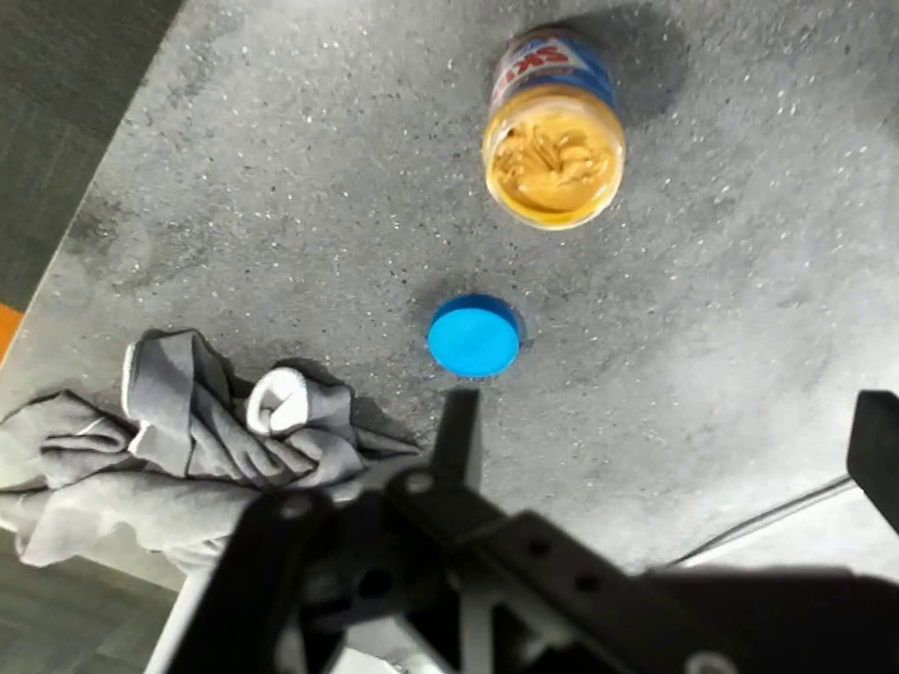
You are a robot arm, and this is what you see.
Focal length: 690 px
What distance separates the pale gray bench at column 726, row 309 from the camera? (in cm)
Maybe 55.3 centimeters.

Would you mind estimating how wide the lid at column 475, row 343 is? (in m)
Somewhere near 0.076 meters.

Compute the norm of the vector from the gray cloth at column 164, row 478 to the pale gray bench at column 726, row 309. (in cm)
Roughly 48.6 centimeters.

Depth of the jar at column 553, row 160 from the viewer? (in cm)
Close to 35.2 centimeters.

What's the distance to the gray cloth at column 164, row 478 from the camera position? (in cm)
About 57.7 centimeters from the camera.

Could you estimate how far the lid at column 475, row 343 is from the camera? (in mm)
I'd say 547 millimeters.

